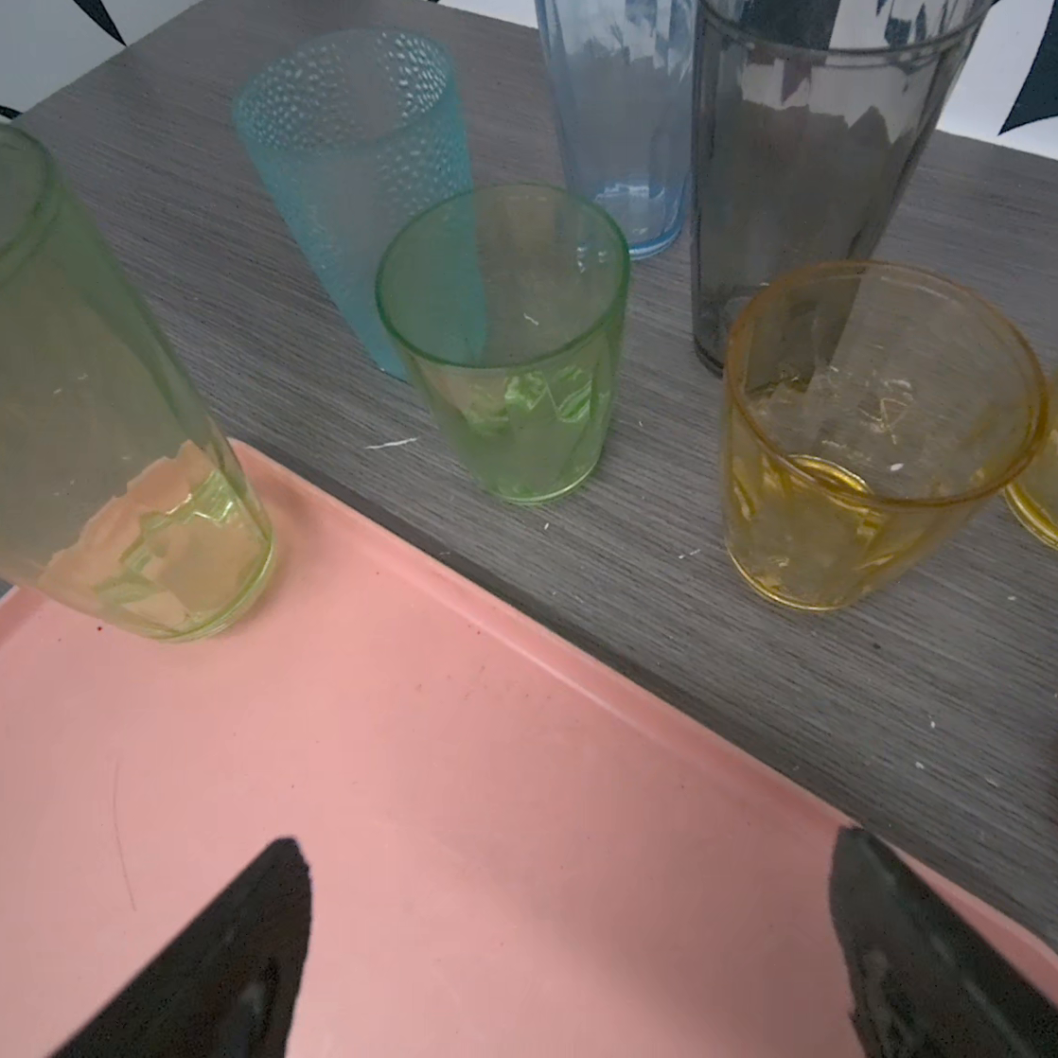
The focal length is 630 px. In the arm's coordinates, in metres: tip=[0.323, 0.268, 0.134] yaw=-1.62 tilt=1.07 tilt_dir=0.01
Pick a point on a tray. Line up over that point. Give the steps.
Tray: at (570, 866)
Where the gripper would land: (605, 910)
Offset right in the picture: about -0.011 m
Offset up in the picture: about 0.011 m
Picture right, in the arm's axes = (cos(yaw), sin(yaw)) = (cos(-1.62), sin(-1.62)) = (-0.049, -0.999)
Picture up, in the arm's axes = (-sin(yaw), cos(yaw)) = (0.999, -0.049)
Move = offset right * picture right + offset up * picture up = -0.011 * (-0.049, -0.999) + 0.011 * (0.999, -0.049) = (0.012, 0.010) m
Target = tip + move = (0.323, 0.268) + (0.012, 0.010) = (0.335, 0.278) m
Distance to move = sqrt(0.012^2 + 0.010^2) = 0.016 m
Lined up already (within 0.02 m)? 0.016 < 0.02, so yes
